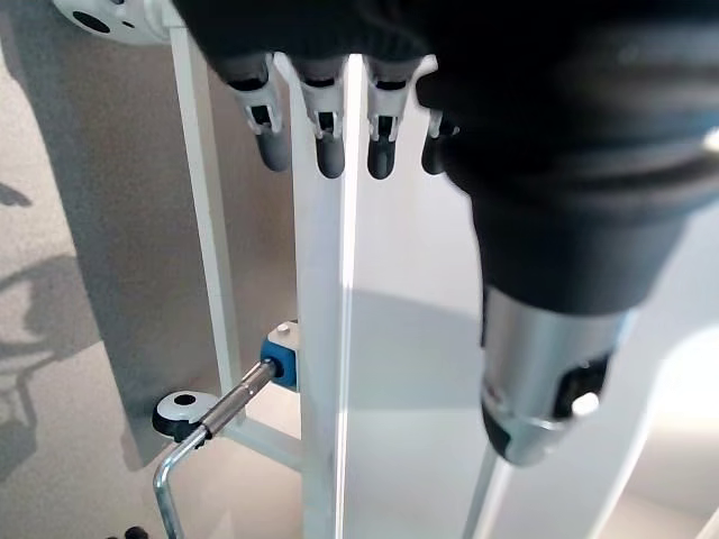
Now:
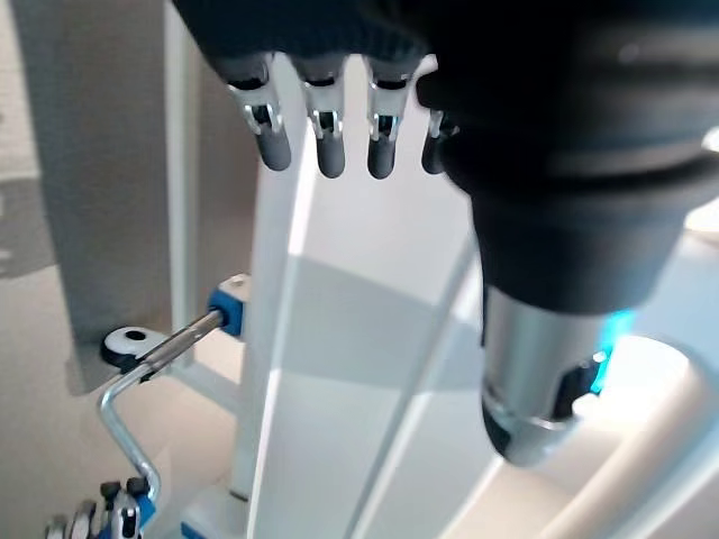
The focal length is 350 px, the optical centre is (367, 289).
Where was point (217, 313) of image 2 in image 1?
[269, 365]
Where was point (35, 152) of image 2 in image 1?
[71, 235]
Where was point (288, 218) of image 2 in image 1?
[332, 250]
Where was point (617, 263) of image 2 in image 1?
on the gripper
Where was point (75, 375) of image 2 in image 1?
[131, 449]
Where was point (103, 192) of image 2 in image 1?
[139, 264]
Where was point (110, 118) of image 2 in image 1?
[137, 193]
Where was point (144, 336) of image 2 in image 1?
[194, 399]
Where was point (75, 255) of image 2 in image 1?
[119, 329]
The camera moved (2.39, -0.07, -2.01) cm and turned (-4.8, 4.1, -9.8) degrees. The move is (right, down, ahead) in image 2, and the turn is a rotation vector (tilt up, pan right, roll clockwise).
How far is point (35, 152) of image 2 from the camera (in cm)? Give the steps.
Match in image 1: (71, 235)
Lens distortion: small
With the camera's turn undone = (71, 235) rotated by (4.8, -4.1, 9.8) degrees = (35, 143)
Parallax in y = 143 - 152 = -9 px, too small to triangulate
Estimated depth ≈ 50.7 cm
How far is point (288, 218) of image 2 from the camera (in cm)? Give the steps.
Match in image 1: (332, 250)
Lens distortion: small
With the camera's turn undone = (332, 250) rotated by (4.8, -4.1, 9.8) degrees = (316, 212)
Parallax in x = 316 - 288 = 28 px
Pixels from centre = 316 - 367 = -51 px
Depth = (focal length * move right - pixels from centre * move ahead) / parallax = (350 * 2.39 - (-51) * (-2.01)) / 28 = (836.5 - 102.51) / 28 = 733.99 / 28 = 26.2 cm
